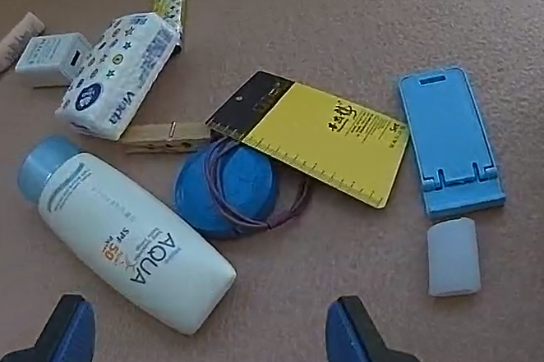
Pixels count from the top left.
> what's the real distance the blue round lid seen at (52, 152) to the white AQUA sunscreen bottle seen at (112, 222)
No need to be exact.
7 centimetres
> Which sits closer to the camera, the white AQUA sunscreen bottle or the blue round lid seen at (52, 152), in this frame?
the white AQUA sunscreen bottle
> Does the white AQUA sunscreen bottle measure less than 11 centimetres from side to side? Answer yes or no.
yes
